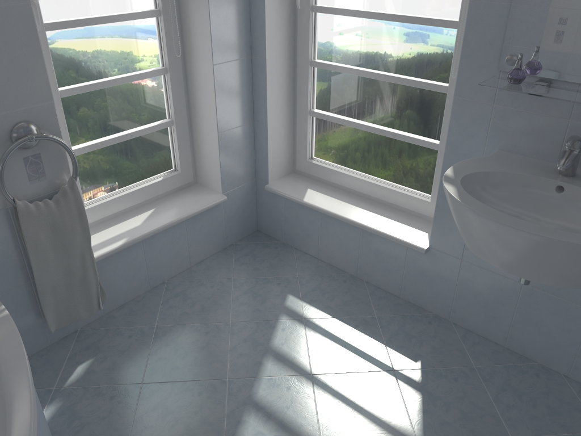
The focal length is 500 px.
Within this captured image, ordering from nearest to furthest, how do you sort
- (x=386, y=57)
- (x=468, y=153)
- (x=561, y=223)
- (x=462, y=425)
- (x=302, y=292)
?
1. (x=561, y=223)
2. (x=462, y=425)
3. (x=468, y=153)
4. (x=386, y=57)
5. (x=302, y=292)

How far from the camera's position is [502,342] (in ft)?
7.04

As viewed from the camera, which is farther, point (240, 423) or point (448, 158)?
point (448, 158)

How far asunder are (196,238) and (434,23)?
1.51 metres

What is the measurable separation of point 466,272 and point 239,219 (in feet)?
4.13

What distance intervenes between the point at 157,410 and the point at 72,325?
626mm

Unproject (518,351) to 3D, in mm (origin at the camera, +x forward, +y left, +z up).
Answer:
(2106, -956, -557)

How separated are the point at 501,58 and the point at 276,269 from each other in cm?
146

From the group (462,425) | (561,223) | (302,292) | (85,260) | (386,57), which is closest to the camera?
(561,223)

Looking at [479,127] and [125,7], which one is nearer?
[479,127]

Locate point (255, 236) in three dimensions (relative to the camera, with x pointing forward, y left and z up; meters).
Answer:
(2.92, 0.21, -0.11)

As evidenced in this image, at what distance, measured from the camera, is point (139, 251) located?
235 centimetres

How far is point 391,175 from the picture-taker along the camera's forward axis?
245 centimetres

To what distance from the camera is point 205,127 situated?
2531 mm

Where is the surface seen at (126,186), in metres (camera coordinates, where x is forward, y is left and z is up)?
(2.42, 0.79, 0.15)

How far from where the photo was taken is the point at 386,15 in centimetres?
215

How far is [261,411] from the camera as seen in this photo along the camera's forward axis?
1853mm

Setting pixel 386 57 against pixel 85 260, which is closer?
pixel 85 260

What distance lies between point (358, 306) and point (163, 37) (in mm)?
1537

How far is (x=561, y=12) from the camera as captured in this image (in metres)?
1.55

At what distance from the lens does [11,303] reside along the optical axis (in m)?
1.95

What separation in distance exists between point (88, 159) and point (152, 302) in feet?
2.37

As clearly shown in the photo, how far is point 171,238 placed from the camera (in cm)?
248
